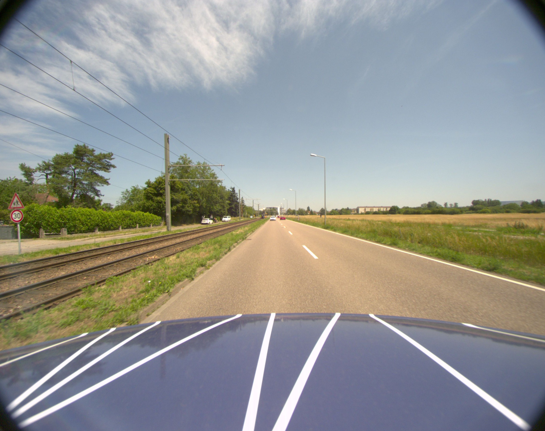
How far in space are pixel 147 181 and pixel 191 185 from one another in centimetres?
1134

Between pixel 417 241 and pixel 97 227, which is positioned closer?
pixel 417 241

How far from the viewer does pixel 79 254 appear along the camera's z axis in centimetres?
1037

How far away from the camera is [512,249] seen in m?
6.14

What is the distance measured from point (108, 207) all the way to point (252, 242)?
5777 cm

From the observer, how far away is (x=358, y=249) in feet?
29.1

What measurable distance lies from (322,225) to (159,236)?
18687 millimetres

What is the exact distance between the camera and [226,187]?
6021cm

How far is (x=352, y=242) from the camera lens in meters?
11.2

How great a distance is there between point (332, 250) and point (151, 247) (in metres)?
11.4

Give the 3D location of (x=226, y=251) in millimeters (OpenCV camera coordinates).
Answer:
(-2143, 1537, 8635)

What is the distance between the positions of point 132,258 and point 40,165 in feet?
158

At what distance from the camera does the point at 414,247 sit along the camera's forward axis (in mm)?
8851

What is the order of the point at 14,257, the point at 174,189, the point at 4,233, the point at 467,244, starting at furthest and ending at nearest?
the point at 174,189 → the point at 4,233 → the point at 14,257 → the point at 467,244

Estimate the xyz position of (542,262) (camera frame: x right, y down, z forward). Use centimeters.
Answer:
(714, 120, 508)

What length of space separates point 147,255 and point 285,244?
281 inches

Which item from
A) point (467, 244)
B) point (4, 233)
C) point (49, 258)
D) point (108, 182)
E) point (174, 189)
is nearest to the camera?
point (467, 244)

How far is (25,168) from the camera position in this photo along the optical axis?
34.5 m

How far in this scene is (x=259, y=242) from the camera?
12241 mm

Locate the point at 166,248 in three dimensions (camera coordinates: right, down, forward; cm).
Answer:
(-679, 193, 1212)

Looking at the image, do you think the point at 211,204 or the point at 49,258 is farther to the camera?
the point at 211,204

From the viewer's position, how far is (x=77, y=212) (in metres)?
18.8

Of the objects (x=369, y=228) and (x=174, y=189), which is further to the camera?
(x=174, y=189)
